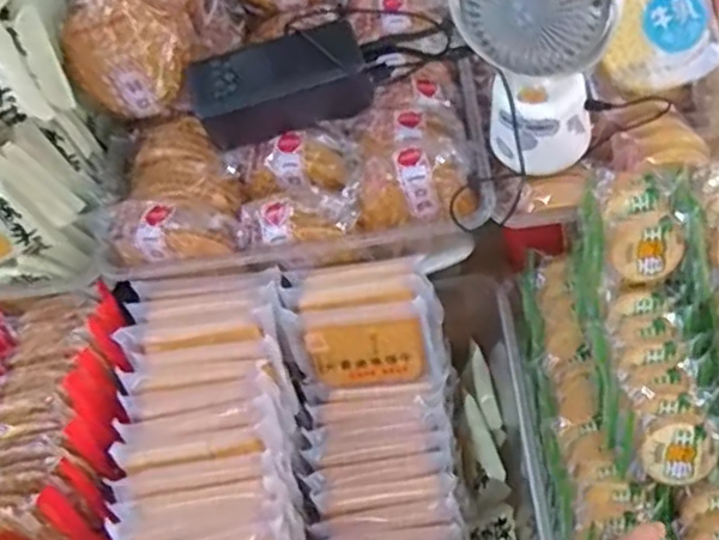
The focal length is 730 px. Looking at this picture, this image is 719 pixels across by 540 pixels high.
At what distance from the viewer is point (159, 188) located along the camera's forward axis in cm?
58.4

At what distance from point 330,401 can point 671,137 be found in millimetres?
338

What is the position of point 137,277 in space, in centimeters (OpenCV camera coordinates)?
(-16.0, 0.7, 57.2)

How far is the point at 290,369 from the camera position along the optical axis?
1.962 ft

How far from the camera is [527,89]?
1.662 ft

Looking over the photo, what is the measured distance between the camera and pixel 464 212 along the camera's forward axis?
0.54 m

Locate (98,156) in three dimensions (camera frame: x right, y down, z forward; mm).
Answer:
(-204, -90, 628)

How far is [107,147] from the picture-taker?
2.103ft

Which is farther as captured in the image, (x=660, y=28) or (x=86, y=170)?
(x=86, y=170)

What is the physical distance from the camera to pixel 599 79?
0.56m

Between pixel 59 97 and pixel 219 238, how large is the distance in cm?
16.8

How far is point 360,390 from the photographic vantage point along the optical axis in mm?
574

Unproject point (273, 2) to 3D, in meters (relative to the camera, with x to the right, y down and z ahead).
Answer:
(-0.069, -0.232, 0.665)

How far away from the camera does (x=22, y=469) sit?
0.52 metres

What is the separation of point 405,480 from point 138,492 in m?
0.18

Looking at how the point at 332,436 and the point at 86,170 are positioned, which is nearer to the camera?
the point at 332,436

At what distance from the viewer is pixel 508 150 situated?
53.5 centimetres

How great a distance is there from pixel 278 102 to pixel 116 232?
0.503 ft

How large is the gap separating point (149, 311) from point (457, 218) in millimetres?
245

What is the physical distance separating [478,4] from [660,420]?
11.59 inches
